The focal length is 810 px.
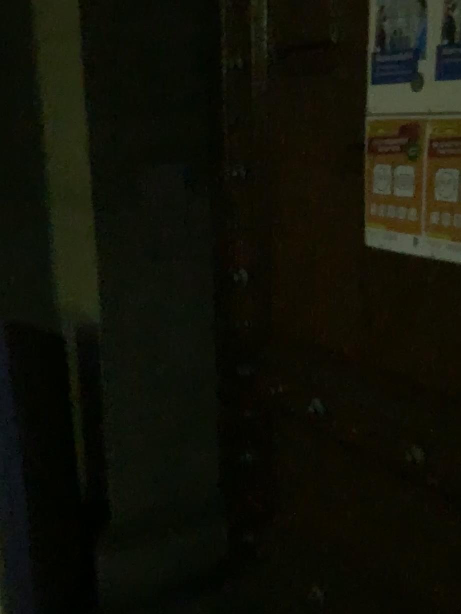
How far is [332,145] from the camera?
2016mm

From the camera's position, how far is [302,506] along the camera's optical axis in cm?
238

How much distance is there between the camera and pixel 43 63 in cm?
255

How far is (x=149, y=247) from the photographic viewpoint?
2.49 meters

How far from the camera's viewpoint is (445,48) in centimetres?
164

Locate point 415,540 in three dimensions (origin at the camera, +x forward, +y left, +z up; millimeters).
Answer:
(1925, -453, -572)

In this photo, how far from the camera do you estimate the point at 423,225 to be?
1.76m

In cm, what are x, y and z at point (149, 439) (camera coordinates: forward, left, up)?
(260, 26, -43)

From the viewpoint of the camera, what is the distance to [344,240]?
2.03 m

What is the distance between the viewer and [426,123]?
1.71 meters

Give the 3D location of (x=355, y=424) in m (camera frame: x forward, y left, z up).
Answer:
(2.08, -0.33, -0.31)

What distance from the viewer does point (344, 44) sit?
1.93 meters
